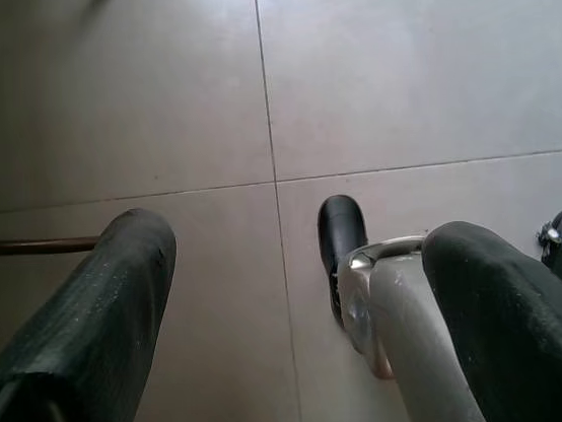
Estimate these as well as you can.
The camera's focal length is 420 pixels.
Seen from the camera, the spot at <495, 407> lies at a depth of 74 mm.
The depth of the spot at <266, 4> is 657 mm.
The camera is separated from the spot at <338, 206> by 652 mm.
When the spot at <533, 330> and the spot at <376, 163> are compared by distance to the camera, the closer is the spot at <533, 330>.
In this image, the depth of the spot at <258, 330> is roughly 694 mm.
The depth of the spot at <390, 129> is 654 mm.
